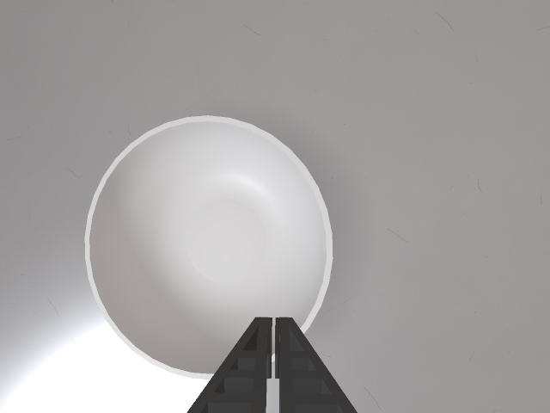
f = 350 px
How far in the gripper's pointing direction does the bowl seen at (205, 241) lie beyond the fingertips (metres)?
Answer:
~0.105 metres
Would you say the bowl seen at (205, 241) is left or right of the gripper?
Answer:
left
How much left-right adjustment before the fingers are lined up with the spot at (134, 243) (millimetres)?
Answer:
87 millimetres to the left
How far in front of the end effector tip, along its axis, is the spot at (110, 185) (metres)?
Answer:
~0.088 metres
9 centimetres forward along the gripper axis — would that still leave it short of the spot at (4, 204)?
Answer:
yes
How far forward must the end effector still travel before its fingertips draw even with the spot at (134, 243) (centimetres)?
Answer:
~9.9 centimetres
